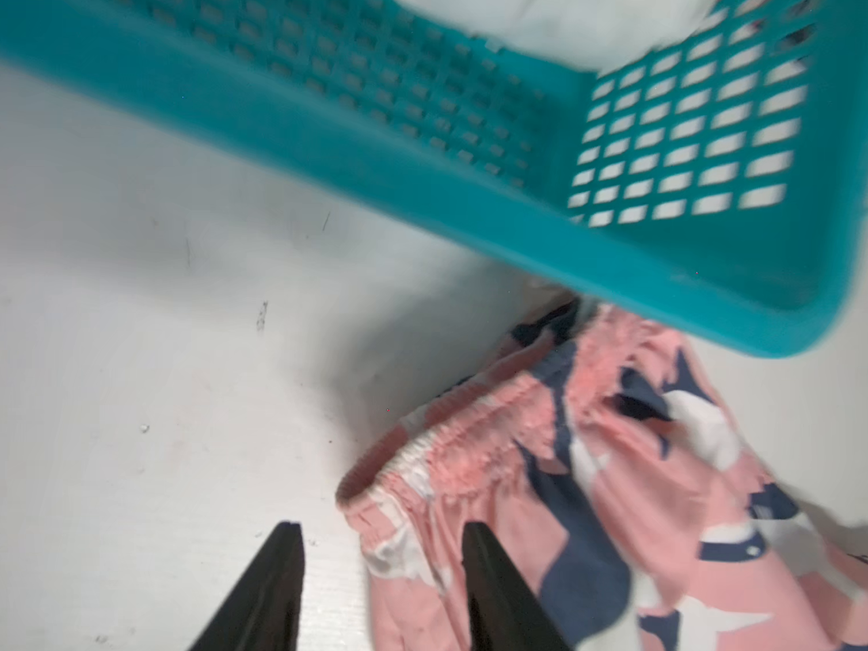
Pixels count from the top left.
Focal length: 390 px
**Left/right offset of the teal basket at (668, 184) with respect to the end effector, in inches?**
4.3 inches right.

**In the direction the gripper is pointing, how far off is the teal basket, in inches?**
Around 3.7 inches.

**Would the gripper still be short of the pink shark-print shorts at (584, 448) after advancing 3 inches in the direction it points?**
No.

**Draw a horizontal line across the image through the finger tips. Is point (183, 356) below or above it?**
Above.

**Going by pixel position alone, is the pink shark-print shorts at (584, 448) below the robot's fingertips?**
No.

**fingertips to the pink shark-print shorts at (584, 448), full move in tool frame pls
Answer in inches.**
3.0 inches right / 0.9 inches down / 2.0 inches forward.

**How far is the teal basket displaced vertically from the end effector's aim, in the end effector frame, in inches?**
2.5 inches up.

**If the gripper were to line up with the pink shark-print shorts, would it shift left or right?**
Right.

